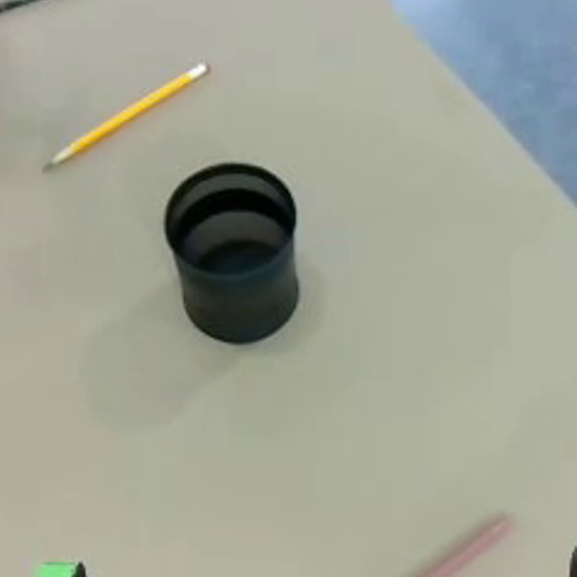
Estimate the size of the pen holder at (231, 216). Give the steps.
Physical size ≈ 11.8 cm
Edges: (228, 164), (234, 340)
Size in pixels = √((234 − 228)² + (340 − 164)²) = 176 px
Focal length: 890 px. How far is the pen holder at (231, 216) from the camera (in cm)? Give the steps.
Distance from the camera = focal length × physical size / size in pixels = 890 × 11.8 / 176 = 59.7 cm
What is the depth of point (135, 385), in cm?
59.6
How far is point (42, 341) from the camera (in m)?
0.610
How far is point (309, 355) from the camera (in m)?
0.606
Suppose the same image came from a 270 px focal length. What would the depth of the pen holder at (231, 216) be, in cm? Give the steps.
Distance from the camera = focal length × physical size / size in pixels = 270 × 11.8 / 176 = 18.1 cm
